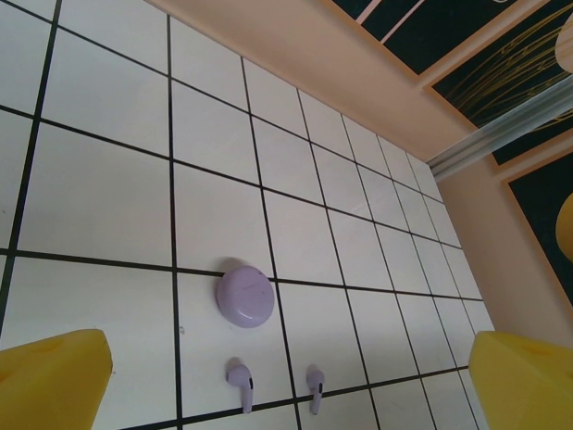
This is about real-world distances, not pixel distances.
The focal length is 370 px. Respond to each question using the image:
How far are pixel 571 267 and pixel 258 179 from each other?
0.60 metres

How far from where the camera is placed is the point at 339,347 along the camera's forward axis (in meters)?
0.35

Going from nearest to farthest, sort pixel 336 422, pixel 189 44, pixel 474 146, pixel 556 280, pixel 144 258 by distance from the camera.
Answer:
pixel 144 258 < pixel 336 422 < pixel 189 44 < pixel 556 280 < pixel 474 146

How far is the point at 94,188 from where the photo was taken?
257mm

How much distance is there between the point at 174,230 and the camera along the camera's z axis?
0.29 meters

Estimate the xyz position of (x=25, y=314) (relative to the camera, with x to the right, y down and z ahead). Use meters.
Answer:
(-0.143, 0.054, 0.197)

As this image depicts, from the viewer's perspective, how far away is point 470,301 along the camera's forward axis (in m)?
0.61

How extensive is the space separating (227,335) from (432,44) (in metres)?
0.52

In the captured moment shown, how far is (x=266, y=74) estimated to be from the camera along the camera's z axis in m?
0.49

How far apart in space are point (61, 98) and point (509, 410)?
31.6cm

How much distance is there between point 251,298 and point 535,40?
0.61 metres

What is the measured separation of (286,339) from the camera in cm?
31.3

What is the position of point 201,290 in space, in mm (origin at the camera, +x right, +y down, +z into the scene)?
(-65, 57, 278)

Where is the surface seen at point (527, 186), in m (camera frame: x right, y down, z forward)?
(0.470, -0.055, 0.709)

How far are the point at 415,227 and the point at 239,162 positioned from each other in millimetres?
348

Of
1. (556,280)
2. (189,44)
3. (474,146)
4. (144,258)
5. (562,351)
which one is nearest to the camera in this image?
(562,351)

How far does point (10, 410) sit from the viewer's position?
0.06 meters

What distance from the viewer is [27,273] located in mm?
207

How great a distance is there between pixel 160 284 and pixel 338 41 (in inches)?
16.53

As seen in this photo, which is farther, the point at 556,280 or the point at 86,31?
the point at 556,280

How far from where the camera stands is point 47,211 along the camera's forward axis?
0.750 feet

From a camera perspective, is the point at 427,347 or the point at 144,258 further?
the point at 427,347
